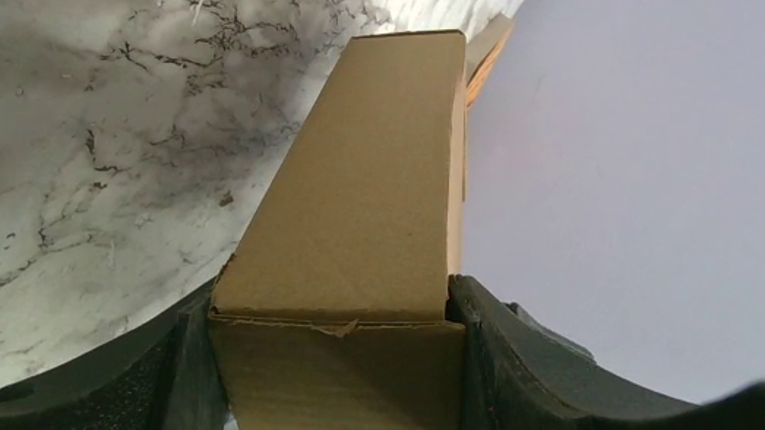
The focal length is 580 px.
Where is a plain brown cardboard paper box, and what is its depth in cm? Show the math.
Location: (340, 351)
Endpoints: (215, 292), (447, 294)
Apparent size = √((447 - 215)² + (294 - 292)²) = 232 px
Real size ≈ 4.7 cm
Depth = focal length · real size / apparent size = 580 · 4.7 / 232 = 11.8 cm
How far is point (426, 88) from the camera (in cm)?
19.3
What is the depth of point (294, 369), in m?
0.117
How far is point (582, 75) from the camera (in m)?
0.737
